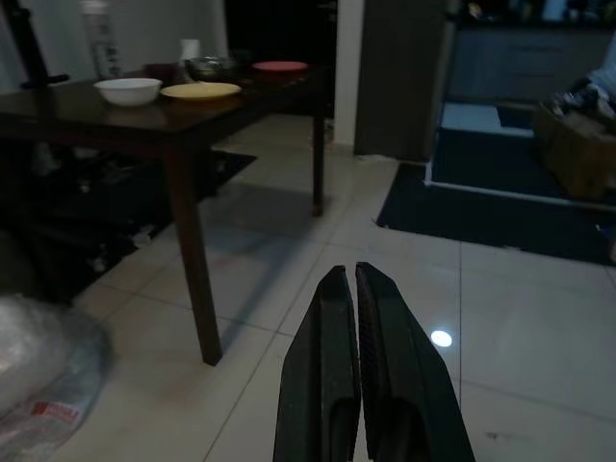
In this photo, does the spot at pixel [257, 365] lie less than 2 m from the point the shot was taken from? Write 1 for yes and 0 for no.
1
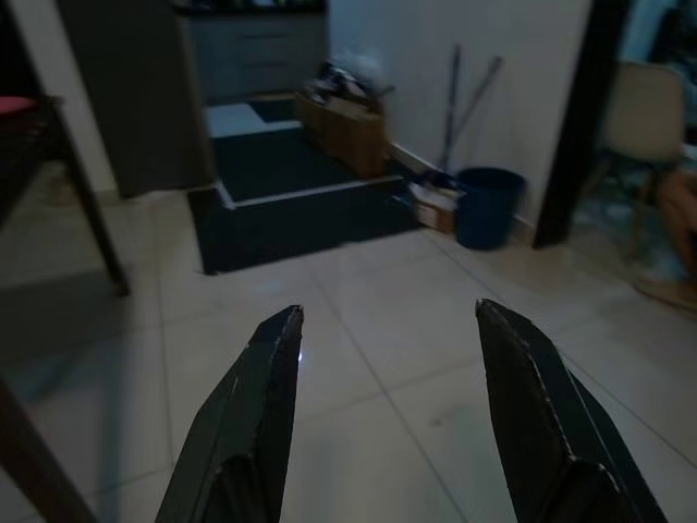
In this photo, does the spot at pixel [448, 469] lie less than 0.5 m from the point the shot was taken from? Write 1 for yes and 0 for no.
0
